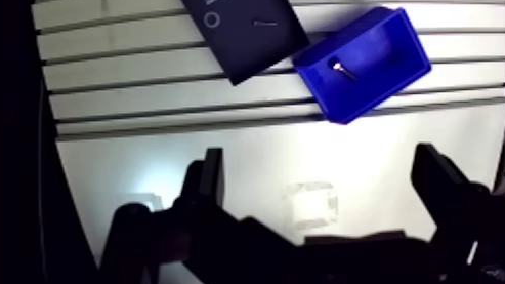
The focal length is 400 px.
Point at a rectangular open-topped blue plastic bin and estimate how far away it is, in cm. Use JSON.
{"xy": [367, 62], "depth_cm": 58.1}
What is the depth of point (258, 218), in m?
0.657
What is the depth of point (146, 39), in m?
0.555
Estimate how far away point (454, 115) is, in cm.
60.7
